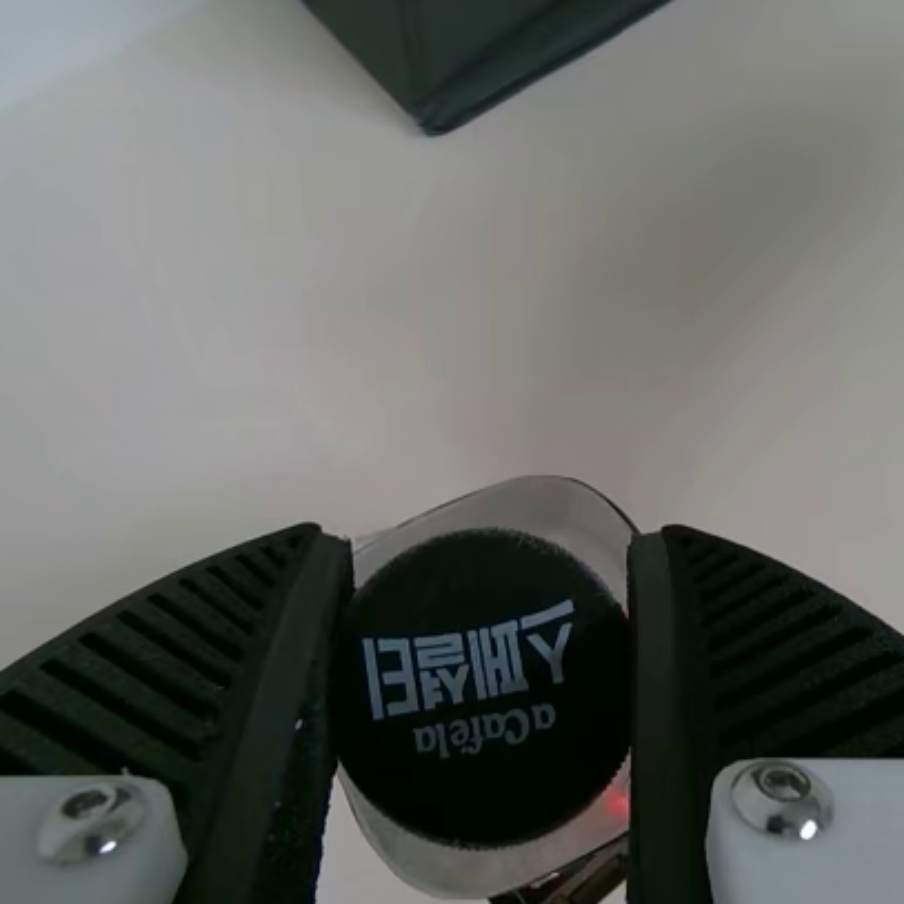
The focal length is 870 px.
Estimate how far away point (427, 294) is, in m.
0.38
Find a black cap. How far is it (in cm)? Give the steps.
Position in the image: (478, 682)
Endpoints: (480, 531), (480, 845)
Apparent size = 845 - 531 = 314 px
Physical size: about 3.9 cm
Depth = focal length * physical size / apparent size = 870 * 3.9 / 314 = 10.8 cm
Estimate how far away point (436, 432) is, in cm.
35.4
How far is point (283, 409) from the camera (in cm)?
35.6
